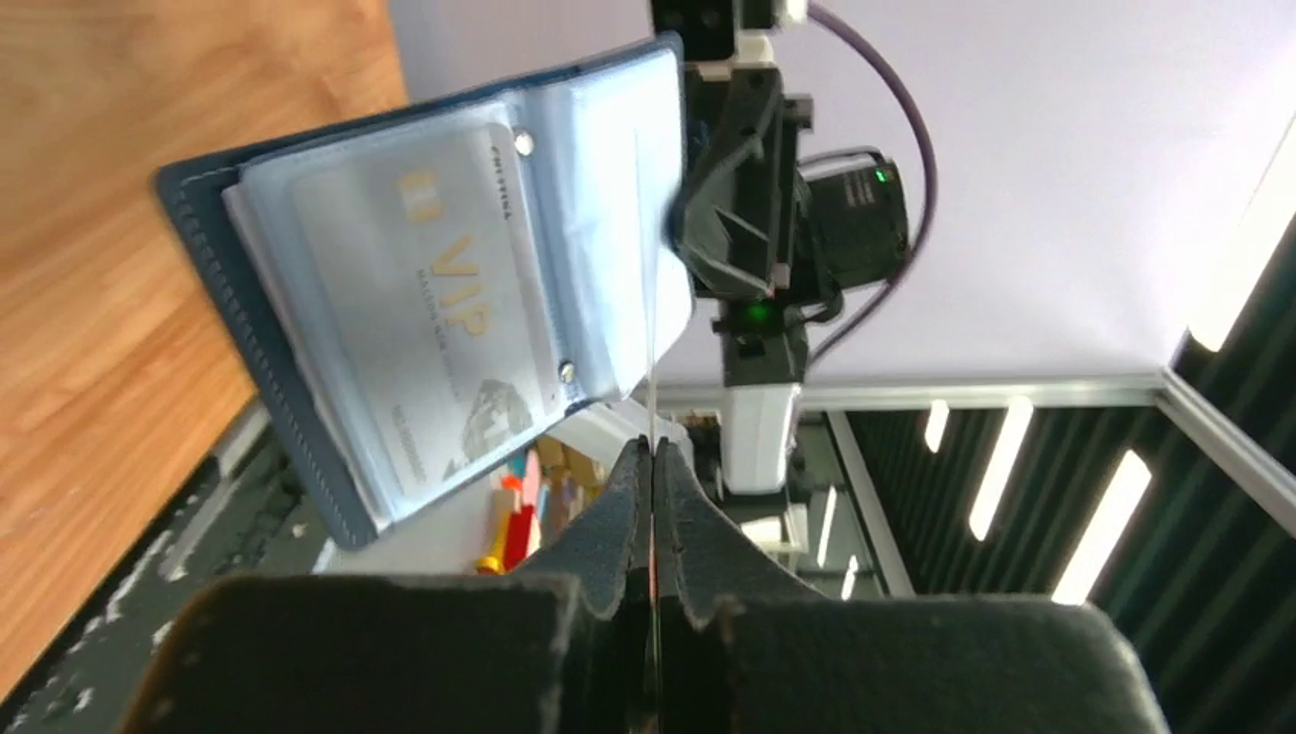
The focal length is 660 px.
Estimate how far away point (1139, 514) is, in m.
2.514
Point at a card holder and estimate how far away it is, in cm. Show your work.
Pixel: (601, 136)
Endpoints: (414, 106), (504, 456)
Size in pixels = sqrt((504 - 414)^2 + (456 - 106)^2) = 361 px
True size: about 9.5 cm
Distance from the camera = focal length * true size / size in pixels = 660 * 9.5 / 361 = 17.4 cm
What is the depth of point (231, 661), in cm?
3.1
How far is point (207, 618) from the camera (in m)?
0.033
